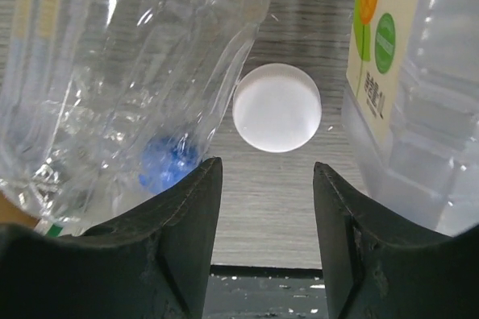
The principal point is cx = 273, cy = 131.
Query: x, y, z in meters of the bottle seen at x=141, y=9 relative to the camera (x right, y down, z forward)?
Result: (-0.053, -0.050, 0.140)
